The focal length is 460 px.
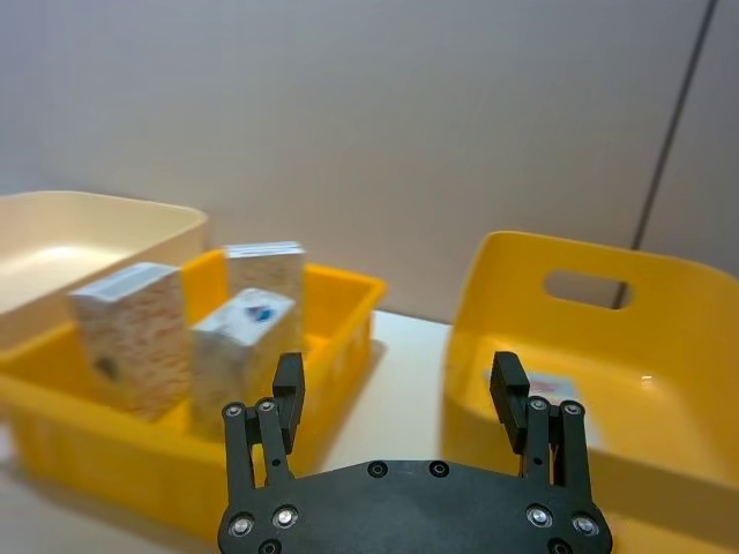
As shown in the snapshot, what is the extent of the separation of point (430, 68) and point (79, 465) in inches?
15.78

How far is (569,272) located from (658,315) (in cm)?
8.5

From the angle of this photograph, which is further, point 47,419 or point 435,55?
point 435,55

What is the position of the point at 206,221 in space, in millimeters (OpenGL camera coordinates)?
(-199, 67, -546)

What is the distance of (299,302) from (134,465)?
0.180 m

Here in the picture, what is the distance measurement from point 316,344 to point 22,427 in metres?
0.229

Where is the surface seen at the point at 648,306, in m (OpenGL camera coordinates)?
(0.252, -0.027, -0.409)

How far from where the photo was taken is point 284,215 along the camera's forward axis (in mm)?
512

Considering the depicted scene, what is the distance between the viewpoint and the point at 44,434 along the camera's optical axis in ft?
0.795

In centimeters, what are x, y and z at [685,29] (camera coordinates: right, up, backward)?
(24.6, 19.4, -35.3)

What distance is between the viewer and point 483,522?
0.106m

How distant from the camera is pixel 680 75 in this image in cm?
36.3

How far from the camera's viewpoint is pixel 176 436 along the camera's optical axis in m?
0.213

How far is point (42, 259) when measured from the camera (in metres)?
0.553

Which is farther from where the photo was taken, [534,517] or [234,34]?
[234,34]

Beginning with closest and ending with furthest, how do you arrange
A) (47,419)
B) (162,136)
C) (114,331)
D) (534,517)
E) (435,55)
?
(534,517) < (47,419) < (114,331) < (435,55) < (162,136)

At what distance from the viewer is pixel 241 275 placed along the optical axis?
1.157ft

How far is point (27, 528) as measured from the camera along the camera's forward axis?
24.3cm

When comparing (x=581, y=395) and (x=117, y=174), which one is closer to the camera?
(x=581, y=395)

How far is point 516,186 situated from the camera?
0.430 meters

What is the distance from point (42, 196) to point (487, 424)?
2.010ft

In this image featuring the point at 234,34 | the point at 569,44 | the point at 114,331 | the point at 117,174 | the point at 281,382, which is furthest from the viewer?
the point at 117,174

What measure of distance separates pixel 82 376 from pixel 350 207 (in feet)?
0.945
